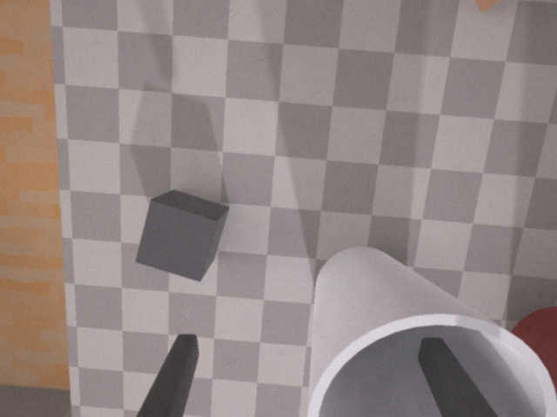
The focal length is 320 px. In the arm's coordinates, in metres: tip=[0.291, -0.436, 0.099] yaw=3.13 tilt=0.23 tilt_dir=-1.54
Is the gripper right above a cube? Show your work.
Cube: at (181, 234)
Where the gripper would land: (300, 277)
Gap right in the picture ≈ -0.052 m
Gap up in the picture ≈ 0.031 m
Picture right, in the arm's axes = (cos(yaw), sin(yaw)) = (cos(3.13), sin(3.13)) = (-1.000, 0.012)
Picture up, in the arm's axes = (-sin(yaw), cos(yaw)) = (-0.012, -1.000)
Move = gap right · picture right + gap up · picture up = -0.052 · (-1.000, 0.012) + 0.031 · (-0.012, -1.000) = (0.052, -0.032) m
New position = tip + move = (0.291, -0.436) + (0.052, -0.032) = (0.343, -0.468) m
Distance to move = √(0.052² + (-0.032)²) = 0.061 m
Lined up (within 0.02 m)? 0.061 ≥ 0.02, so no
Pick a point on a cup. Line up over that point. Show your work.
Cup: at (390, 364)
Where the gripper would land: (300, 277)
Gap right in the picture ≈ 0.039 m
Gap up in the picture ≈ -0.028 m
Picture right, in the arm's axes = (cos(yaw), sin(yaw)) = (cos(3.13), sin(3.13)) = (-1.000, 0.012)
Picture up, in the arm's axes = (-sin(yaw), cos(yaw)) = (-0.012, -1.000)
Move = gap right · picture right + gap up · picture up = 0.039 · (-1.000, 0.012) + (-0.028) · (-0.012, -1.000) = (-0.039, 0.028) m
New position = tip + move = (0.291, -0.436) + (-0.039, 0.028) = (0.252, -0.408) m
Distance to move = √((-0.039)² + 0.028²) = 0.048 m
Lined up already (within 0.02 m)? 0.048 ≥ 0.02, so no
